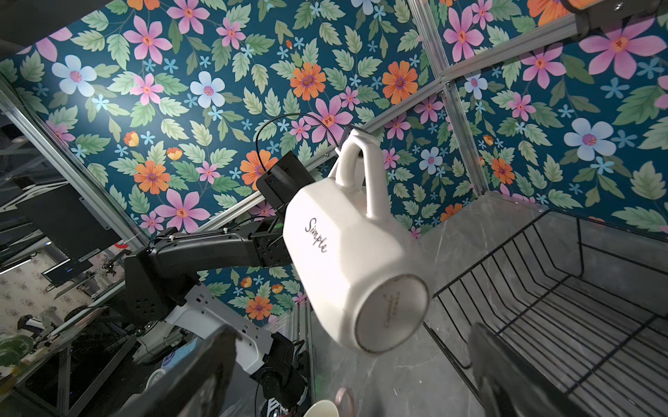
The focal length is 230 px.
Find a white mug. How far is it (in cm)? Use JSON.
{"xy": [356, 255], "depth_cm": 12.2}
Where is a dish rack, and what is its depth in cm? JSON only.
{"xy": [592, 339], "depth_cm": 36.5}
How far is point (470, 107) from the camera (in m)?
0.729
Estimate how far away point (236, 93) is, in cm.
66.7
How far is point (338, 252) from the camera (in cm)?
12.6
